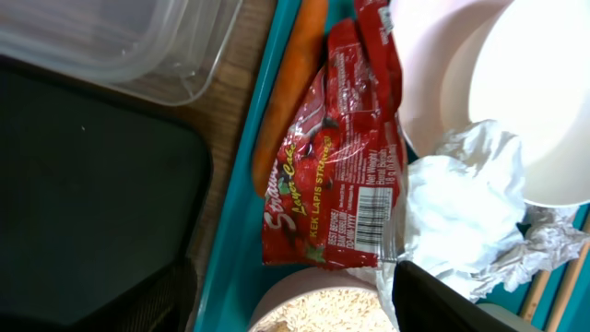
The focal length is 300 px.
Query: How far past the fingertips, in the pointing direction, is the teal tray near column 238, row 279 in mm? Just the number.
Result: 76
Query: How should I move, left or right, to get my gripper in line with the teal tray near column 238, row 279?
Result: left
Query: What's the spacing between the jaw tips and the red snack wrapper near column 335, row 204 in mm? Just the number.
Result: 64
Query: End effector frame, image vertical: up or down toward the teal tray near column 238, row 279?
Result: down
